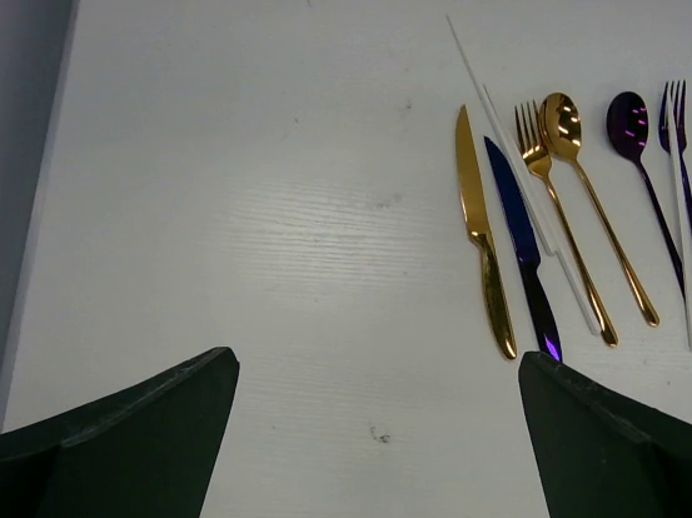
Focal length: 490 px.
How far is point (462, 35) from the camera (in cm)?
42.7
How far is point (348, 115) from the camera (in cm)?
41.1
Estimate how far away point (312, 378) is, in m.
0.378
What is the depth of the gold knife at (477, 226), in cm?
41.0
